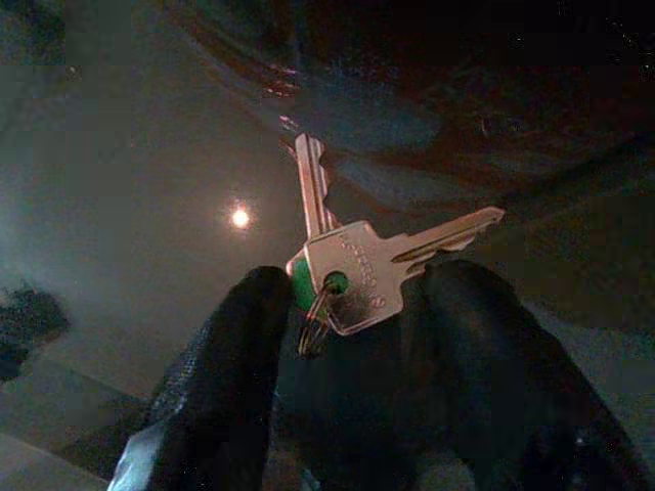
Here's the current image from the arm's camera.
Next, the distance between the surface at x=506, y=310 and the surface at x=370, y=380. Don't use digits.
three centimetres

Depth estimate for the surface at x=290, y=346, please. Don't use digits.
ten centimetres

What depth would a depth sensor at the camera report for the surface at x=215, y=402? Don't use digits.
six centimetres

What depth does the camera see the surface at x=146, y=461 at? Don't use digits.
six centimetres

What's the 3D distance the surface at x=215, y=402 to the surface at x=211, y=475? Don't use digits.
one centimetre

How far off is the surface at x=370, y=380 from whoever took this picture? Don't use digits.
nine centimetres

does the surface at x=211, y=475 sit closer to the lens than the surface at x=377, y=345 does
yes

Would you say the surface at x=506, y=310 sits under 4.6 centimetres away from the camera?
no

